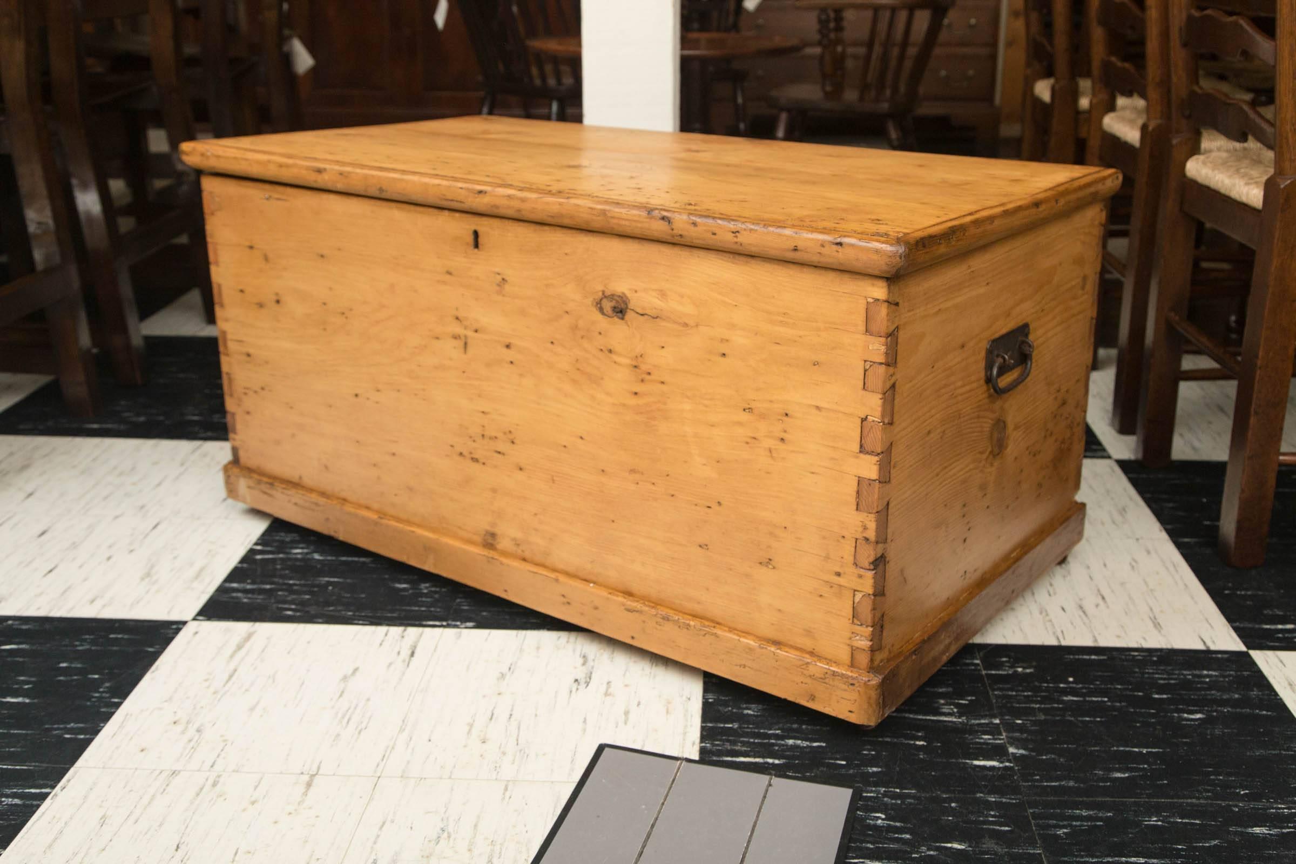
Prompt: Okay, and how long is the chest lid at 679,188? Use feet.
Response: 3.6 feet.

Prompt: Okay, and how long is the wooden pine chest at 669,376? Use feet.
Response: 3.3 feet.

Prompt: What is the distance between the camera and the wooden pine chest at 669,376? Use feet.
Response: 6.7 feet.

